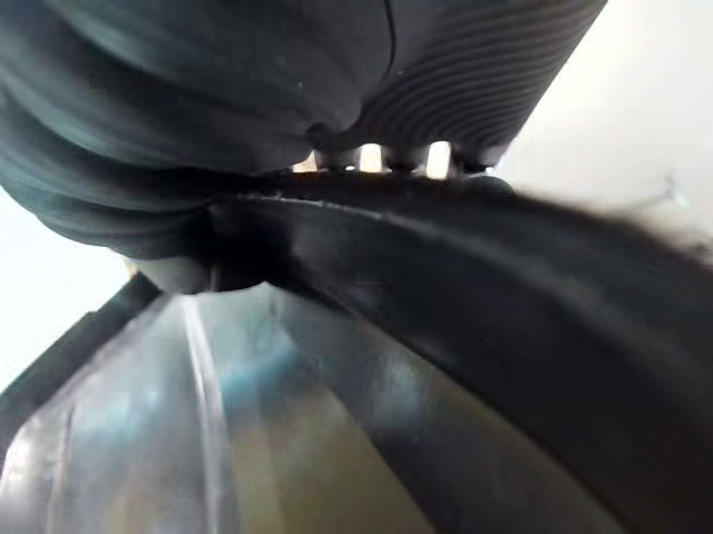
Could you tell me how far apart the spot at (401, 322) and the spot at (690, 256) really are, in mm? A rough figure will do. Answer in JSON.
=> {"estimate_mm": 41}
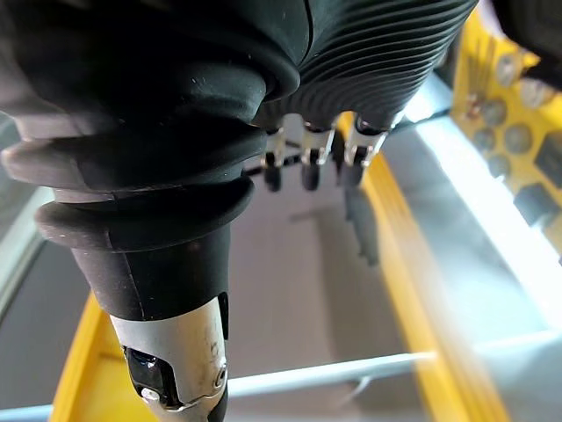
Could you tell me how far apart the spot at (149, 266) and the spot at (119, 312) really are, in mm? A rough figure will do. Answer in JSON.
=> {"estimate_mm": 20}
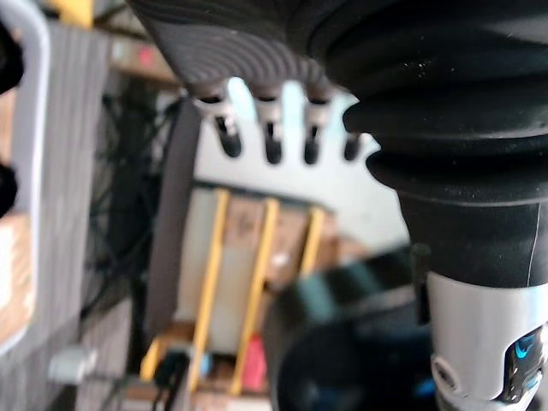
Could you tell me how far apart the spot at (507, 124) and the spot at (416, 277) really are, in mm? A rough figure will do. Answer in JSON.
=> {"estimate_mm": 93}
